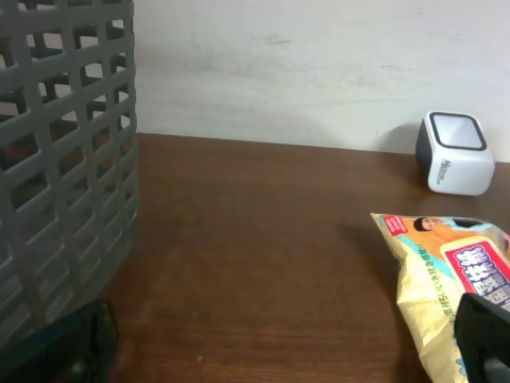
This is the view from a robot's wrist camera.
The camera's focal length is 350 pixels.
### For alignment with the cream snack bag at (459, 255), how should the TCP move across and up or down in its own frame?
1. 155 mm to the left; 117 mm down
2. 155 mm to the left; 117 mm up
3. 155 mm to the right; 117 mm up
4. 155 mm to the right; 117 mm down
4.

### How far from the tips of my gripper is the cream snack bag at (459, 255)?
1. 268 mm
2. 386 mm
1.

